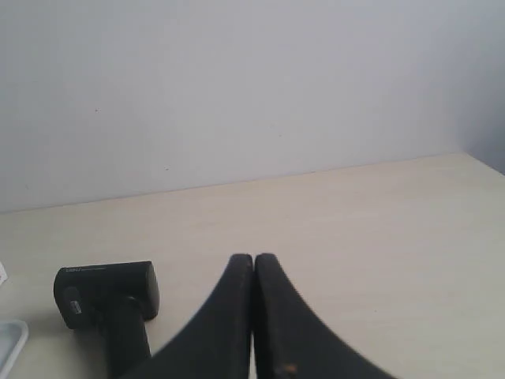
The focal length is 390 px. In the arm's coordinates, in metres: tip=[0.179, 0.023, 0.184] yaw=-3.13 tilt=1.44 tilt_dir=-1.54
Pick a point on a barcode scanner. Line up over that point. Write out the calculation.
Barcode scanner: at (106, 296)
Going straight down, the gripper lands: below the picture
Gap right in the picture ≈ -0.167 m
Gap up in the picture ≈ 0.198 m
Picture right, in the arm's axes = (cos(yaw), sin(yaw)) = (cos(-3.13), sin(-3.13)) = (-1.000, -0.012)
Picture up, in the arm's axes = (-sin(yaw), cos(yaw)) = (0.012, -1.000)
Move = gap right × picture right + gap up × picture up = -0.167 × (-1.000, -0.012) + 0.198 × (0.012, -1.000) = (0.169, -0.196) m
Goal = tip + move = (0.179, 0.023) + (0.169, -0.196) = (0.348, -0.173) m
Distance to move = √(0.169² + (-0.196)²) = 0.259 m
Lined up to begin with (within 0.02 m)? 0.259 ≥ 0.02, so no
